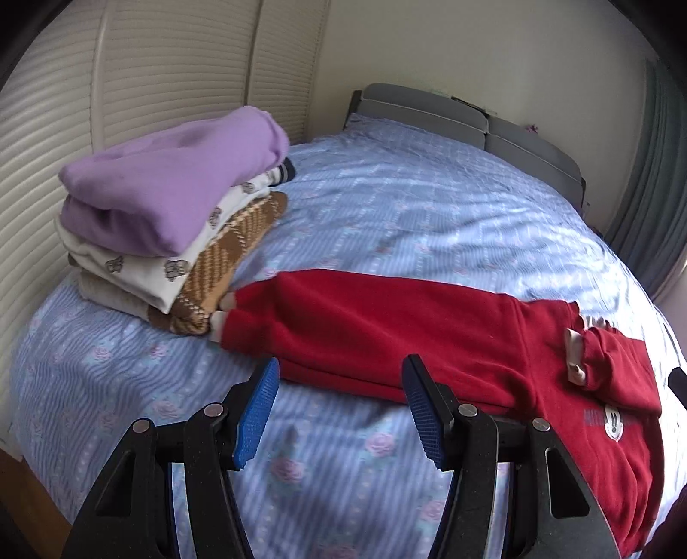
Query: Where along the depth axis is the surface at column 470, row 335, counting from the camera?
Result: ~22.8 cm
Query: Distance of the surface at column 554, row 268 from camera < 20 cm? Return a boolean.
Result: false
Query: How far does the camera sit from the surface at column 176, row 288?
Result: ~16.9 cm
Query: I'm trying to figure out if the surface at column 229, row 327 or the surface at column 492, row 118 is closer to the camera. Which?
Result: the surface at column 229, row 327
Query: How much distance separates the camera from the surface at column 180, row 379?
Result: ~17.4 cm
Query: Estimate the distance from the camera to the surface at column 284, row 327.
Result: ~19.6 cm
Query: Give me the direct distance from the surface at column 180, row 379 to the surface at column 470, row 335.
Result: ~25.8 cm
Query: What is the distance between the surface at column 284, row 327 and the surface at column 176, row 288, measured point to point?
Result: ~8.8 cm
